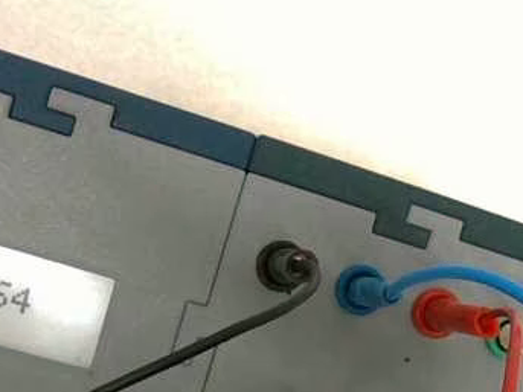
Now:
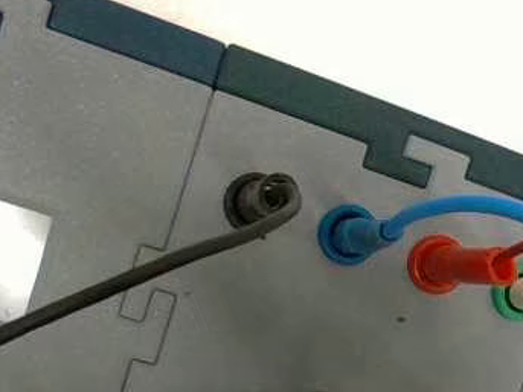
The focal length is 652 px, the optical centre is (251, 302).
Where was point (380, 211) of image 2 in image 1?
[386, 270]
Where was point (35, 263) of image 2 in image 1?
[101, 317]
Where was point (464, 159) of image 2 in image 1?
[458, 224]
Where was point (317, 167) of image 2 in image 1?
[334, 233]
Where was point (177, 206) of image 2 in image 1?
[217, 268]
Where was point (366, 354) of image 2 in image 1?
[377, 389]
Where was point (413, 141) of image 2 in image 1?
[414, 209]
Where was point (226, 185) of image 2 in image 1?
[258, 250]
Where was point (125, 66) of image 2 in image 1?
[174, 156]
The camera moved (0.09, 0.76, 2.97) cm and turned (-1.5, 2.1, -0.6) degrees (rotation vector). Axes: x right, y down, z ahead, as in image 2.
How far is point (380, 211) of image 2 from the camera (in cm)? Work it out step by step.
In image 1: (386, 270)
Lens distortion: small
Corrected for the turn = (386, 270) rotated by (1.5, -2.1, 0.6) degrees = (362, 254)
Shift in y = 254 − 211 = 43 px
Pixels from centre = 254 − 302 = -48 px
Depth = (focal length × move down − pixels from centre × move ahead) / shift = (652 × 0.76 − (-48) × 2.97) / 43 = (495.52 − (-142.56)) / 43 = 638.08 / 43 = 14.8 cm
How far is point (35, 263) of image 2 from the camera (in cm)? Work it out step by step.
In image 1: (101, 317)
Lens distortion: small
Corrected for the turn = (101, 317) rotated by (1.5, -2.1, 0.6) degrees = (76, 298)
Shift in x = 76 − 35 = 41 px
Pixels from centre = 76 − 251 = -175 px
Depth = (focal length × move right − pixels from centre × move ahead) / shift = (652 × 0.09 − (-175) × 2.97) / 41 = (58.68 − (-519.75)) / 41 = 578.43 / 41 = 14.1 cm
